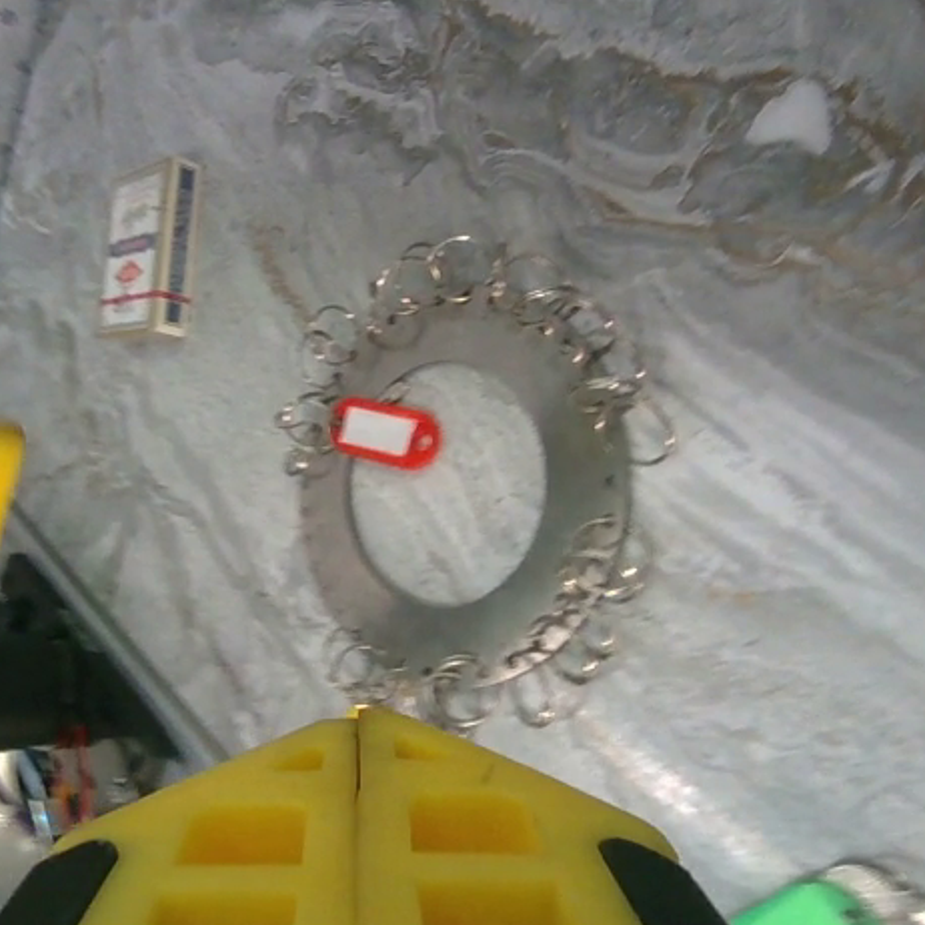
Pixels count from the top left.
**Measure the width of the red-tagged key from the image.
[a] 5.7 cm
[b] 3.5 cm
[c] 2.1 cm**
c

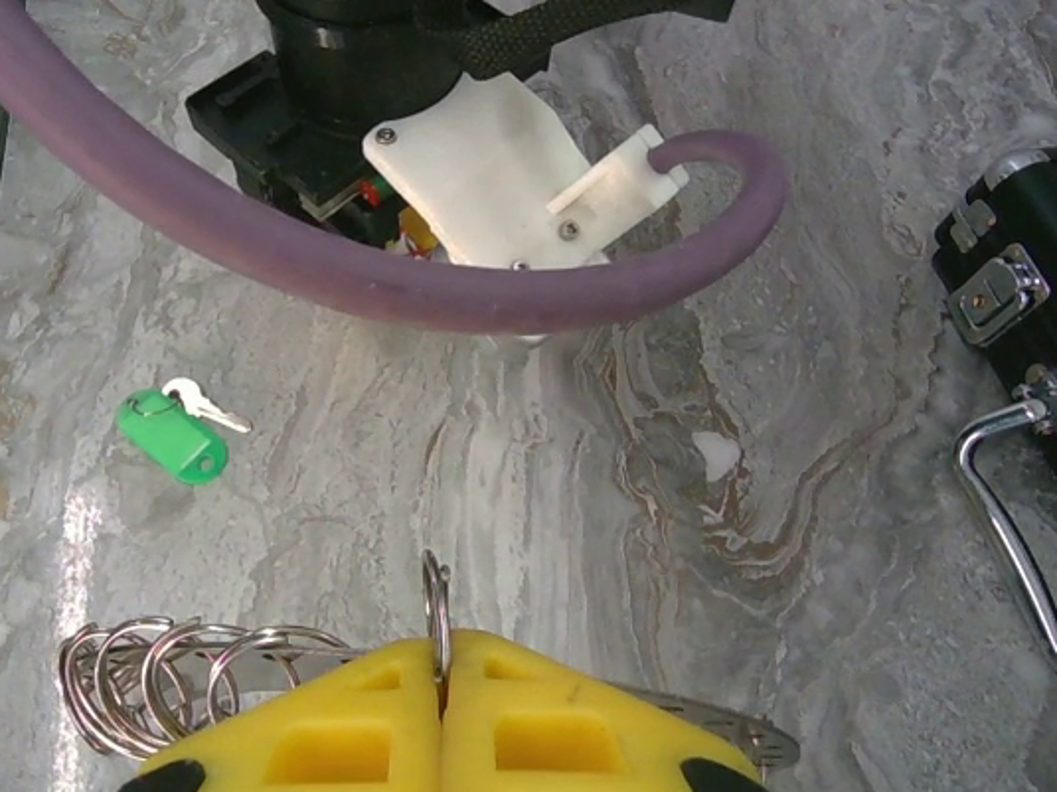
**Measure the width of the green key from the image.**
2.1 cm.

